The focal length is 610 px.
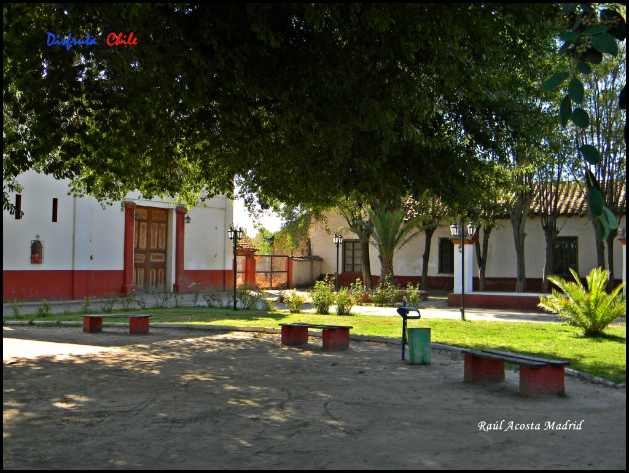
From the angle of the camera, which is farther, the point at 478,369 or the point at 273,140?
the point at 273,140

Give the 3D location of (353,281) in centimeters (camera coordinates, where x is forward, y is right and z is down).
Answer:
(3294, 211, 241)

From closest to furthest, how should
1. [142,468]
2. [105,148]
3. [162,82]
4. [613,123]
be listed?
[142,468] < [162,82] < [105,148] < [613,123]

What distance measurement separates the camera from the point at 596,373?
25.8 ft

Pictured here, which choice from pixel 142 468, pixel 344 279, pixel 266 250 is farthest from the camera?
pixel 266 250

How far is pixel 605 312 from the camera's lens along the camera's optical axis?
1162 cm

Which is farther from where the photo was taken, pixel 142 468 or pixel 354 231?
pixel 354 231

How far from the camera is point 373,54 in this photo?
723cm

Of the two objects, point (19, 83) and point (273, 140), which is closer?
point (19, 83)

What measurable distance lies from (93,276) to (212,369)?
15144 mm

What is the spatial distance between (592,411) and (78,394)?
533 centimetres

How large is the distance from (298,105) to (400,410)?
389cm

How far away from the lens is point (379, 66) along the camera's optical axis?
25.1 ft

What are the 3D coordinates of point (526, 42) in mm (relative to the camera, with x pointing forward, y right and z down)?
(9195, 3200, -2930)

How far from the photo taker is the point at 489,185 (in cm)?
1073

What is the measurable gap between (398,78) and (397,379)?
12.2 feet

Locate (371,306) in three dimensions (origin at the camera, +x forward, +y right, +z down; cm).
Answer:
(2039, 193, 236)

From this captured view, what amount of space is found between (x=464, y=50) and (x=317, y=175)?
3172 mm

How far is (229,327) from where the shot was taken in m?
13.1

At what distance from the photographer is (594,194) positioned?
2.32 metres

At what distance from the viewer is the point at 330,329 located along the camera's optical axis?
10.0 meters

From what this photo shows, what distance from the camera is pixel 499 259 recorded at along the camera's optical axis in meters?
29.3

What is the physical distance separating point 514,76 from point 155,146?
5.74 m
